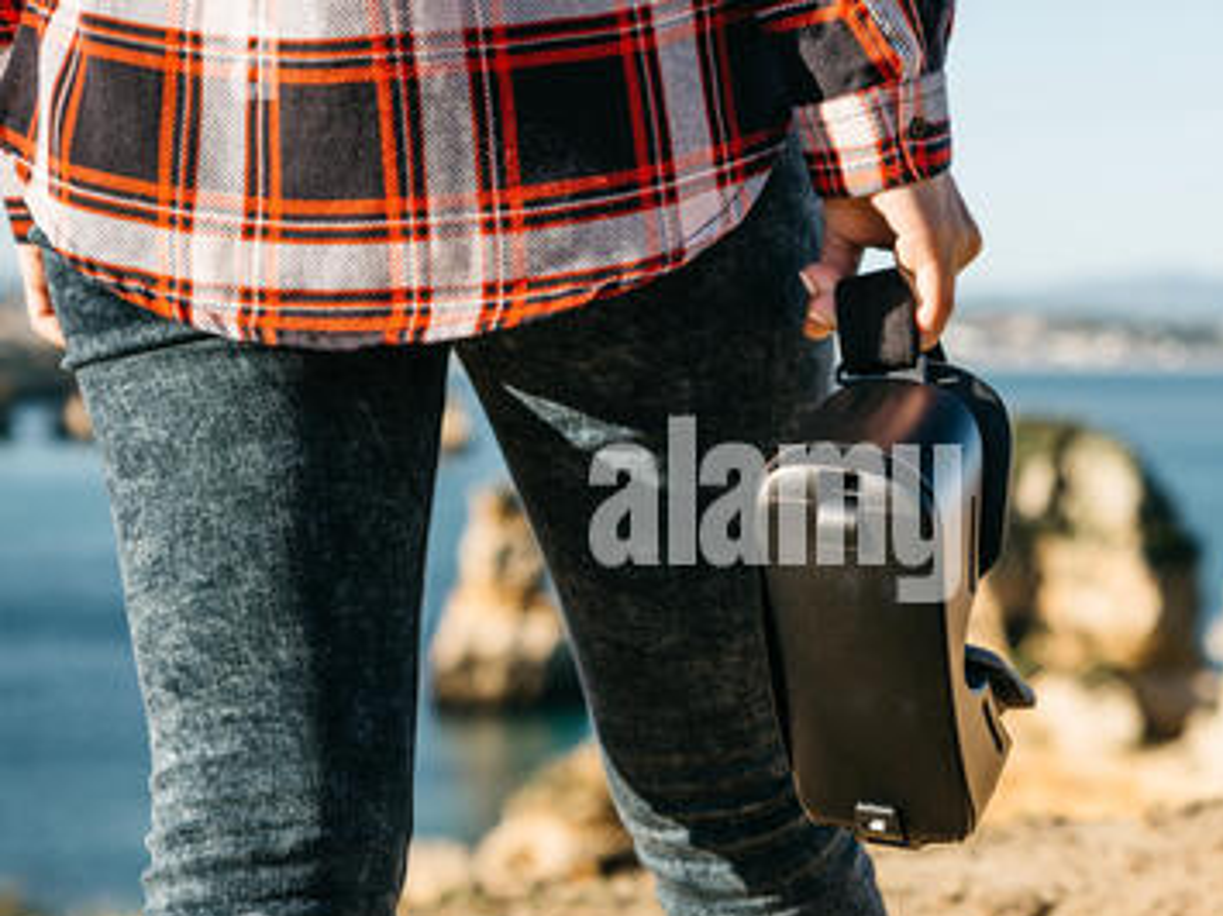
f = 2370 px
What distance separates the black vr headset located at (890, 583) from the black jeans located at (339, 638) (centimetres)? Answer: I'd say 24.0 cm.
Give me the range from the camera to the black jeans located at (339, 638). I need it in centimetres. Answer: Depth: 101.7 cm.
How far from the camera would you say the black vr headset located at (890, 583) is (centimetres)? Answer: The black vr headset located at (890, 583) sits about 103.5 cm away.
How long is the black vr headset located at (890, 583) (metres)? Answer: close to 0.256 m
